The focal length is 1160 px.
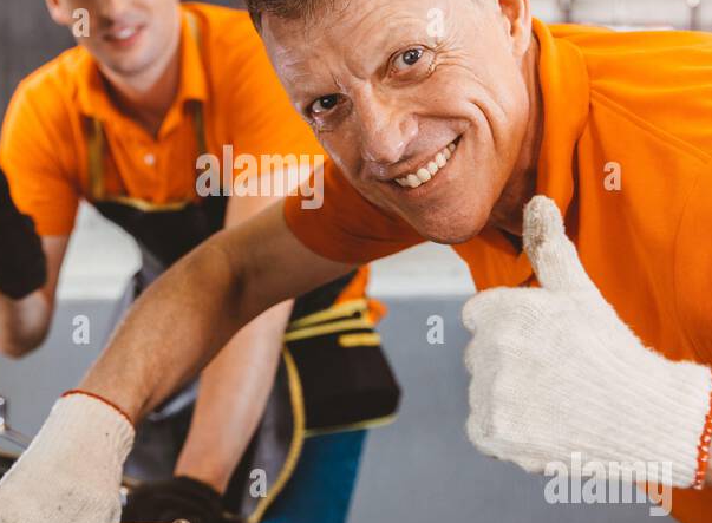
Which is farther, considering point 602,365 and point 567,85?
point 567,85

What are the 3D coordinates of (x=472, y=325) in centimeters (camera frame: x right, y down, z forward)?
(8, 4, 82)

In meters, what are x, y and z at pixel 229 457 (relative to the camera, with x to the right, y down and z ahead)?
(-0.17, 0.26, 1.55)

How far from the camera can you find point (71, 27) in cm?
193

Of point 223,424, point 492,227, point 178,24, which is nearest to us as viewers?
point 492,227

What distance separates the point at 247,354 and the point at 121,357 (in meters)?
0.55

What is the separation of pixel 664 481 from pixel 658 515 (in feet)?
5.21

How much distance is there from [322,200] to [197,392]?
2.18ft

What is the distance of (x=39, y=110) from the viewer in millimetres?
1958

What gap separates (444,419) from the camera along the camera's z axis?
7.25 feet

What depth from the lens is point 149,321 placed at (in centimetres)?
111

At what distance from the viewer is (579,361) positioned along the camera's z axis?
78 cm

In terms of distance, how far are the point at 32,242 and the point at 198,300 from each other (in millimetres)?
774

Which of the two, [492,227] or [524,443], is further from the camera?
[492,227]

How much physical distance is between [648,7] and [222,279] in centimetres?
136

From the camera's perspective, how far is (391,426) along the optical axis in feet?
7.17

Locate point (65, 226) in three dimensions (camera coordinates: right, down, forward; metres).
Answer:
(-0.50, -0.06, 1.97)

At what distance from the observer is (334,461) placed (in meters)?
1.97

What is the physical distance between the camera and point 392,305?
2.22 meters

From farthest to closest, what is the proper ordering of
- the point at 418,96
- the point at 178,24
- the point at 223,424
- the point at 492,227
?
the point at 178,24
the point at 223,424
the point at 492,227
the point at 418,96

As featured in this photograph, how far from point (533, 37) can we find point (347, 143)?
206 mm

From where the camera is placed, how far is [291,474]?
192 cm
